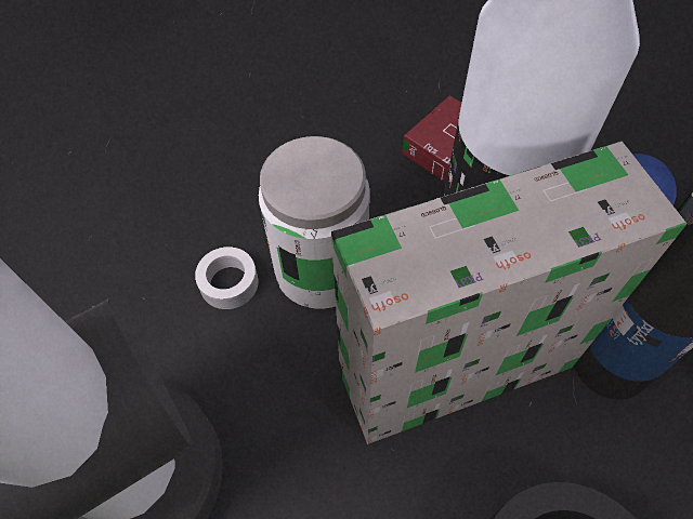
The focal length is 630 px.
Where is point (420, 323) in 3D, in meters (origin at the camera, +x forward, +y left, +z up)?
(0.304, -0.036, -0.031)

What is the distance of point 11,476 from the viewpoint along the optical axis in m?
0.268

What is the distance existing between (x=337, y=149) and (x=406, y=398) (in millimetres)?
175

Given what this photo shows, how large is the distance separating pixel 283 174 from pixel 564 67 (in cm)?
19.2

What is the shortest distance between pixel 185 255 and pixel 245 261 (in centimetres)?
6.2

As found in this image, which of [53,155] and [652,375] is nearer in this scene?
[652,375]

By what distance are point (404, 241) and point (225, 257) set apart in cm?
25.0

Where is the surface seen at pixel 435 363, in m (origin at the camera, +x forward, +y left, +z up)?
(0.363, -0.052, -0.060)

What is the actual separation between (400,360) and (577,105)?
168 millimetres

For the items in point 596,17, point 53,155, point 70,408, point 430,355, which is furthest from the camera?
point 53,155

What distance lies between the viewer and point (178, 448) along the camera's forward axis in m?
0.330

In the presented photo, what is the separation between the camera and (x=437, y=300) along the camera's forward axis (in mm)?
298

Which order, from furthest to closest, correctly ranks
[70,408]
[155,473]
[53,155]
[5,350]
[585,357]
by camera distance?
[53,155] > [585,357] > [155,473] > [70,408] > [5,350]

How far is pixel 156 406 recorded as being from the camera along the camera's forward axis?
0.311 metres

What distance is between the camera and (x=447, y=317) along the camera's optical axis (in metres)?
0.309

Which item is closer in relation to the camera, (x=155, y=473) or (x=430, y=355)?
(x=430, y=355)

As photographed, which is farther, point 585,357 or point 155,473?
point 585,357

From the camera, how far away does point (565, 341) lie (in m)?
0.421

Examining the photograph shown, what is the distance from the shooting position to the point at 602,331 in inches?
17.09

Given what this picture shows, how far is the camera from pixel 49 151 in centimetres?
61.2

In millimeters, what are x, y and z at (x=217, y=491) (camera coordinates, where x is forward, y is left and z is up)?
(438, 90, -162)

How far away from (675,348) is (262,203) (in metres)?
0.284

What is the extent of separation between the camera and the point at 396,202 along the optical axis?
57.5 centimetres
